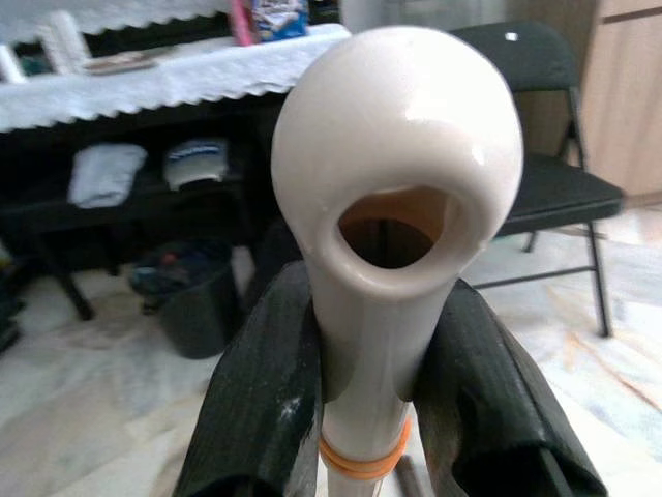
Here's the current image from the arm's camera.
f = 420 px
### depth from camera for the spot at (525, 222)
It's about 87.5cm away.

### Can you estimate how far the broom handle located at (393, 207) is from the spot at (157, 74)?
Just about 116.4cm.

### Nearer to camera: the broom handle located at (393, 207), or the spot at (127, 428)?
The broom handle located at (393, 207) is closer.

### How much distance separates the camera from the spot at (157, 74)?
104.6cm or so.

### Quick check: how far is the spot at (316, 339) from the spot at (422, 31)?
approx 5.0cm

